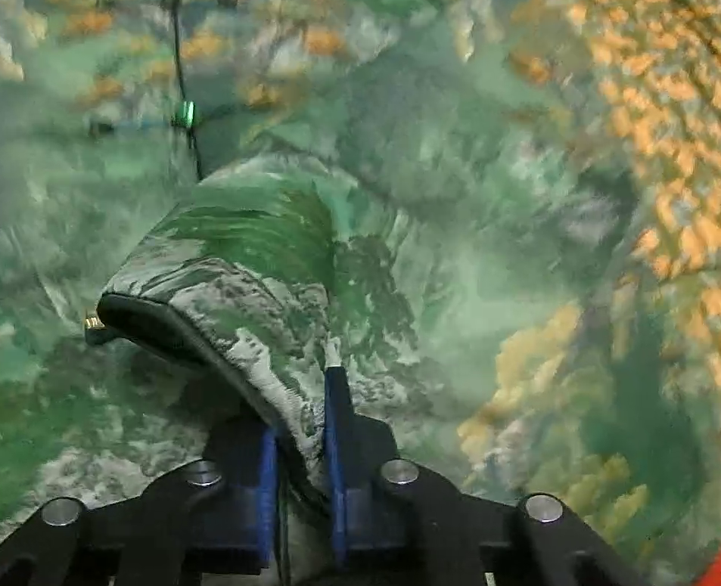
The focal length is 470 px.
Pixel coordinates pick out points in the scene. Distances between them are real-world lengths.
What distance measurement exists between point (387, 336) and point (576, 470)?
0.375 ft

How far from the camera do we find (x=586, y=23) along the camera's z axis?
0.583 meters

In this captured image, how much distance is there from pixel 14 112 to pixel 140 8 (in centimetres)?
10.1

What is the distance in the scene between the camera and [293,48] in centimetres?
23.5

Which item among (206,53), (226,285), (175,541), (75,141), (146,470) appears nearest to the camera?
(175,541)

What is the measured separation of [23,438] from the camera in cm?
11.4

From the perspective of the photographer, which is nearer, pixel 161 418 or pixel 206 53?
pixel 161 418

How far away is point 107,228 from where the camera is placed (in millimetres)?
156

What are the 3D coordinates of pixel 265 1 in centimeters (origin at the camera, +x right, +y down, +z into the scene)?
(-5.4, -18.2, 24.7)

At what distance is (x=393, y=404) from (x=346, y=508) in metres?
0.089

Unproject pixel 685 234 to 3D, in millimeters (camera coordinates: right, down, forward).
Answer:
(355, -56, 415)

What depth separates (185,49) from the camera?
21.1cm

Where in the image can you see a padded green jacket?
(452, 186)

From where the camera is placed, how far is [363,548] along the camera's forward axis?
66 mm

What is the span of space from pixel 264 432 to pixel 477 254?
0.137m

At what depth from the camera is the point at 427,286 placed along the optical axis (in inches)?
7.36

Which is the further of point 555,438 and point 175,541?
point 555,438

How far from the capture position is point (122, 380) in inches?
5.33
